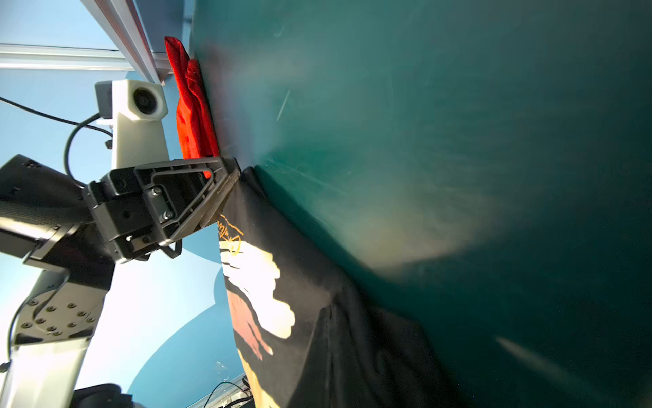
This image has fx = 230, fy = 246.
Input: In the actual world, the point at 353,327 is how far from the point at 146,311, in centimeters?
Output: 86.2 cm
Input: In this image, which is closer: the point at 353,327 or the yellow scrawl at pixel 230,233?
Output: The point at 353,327
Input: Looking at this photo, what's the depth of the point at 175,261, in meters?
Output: 0.672 m
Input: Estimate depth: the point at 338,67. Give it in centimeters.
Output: 7.6 cm
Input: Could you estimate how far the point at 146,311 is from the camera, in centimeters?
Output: 68.1 cm
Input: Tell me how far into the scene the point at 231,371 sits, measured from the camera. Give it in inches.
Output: 34.3 in
